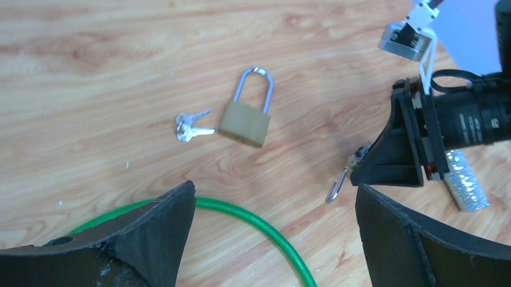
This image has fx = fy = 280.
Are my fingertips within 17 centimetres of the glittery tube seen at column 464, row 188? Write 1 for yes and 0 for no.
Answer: 0
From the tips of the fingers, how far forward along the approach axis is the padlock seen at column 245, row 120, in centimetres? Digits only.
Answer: 16.7
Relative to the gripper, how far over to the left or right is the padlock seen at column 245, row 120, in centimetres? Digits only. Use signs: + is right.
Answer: -3.9
